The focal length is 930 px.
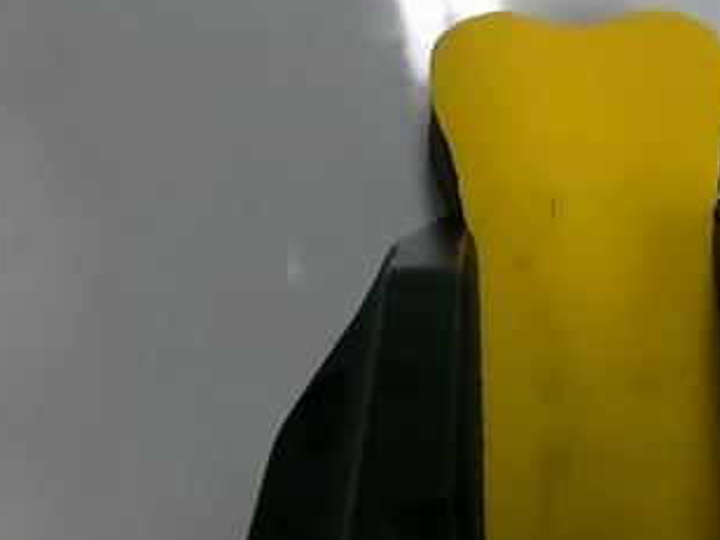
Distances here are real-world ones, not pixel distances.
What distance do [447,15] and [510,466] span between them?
6.0 cm

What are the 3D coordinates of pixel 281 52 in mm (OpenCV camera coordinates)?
(-10, -28, 117)

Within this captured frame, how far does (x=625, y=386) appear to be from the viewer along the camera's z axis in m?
0.085

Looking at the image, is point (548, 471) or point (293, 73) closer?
point (548, 471)

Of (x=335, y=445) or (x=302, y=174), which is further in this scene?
(x=302, y=174)

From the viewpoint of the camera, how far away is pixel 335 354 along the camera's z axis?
78mm

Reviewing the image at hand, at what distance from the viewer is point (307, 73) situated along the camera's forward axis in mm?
117

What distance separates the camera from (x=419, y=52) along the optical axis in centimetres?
11.7

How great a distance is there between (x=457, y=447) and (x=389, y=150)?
5.8 cm

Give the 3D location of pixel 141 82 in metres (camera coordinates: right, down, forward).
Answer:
(-0.027, -0.023, 0.117)

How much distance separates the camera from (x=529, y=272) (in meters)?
0.089

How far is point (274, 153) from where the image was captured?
117 millimetres

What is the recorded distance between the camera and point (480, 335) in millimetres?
84

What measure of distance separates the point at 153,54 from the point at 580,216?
0.059 metres

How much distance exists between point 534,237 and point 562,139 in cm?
1.1

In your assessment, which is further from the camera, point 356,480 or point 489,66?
point 489,66

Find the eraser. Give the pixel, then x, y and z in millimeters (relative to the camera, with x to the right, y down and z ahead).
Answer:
[592,305], at (22, 3, 88)

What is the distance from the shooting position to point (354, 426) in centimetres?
7.0
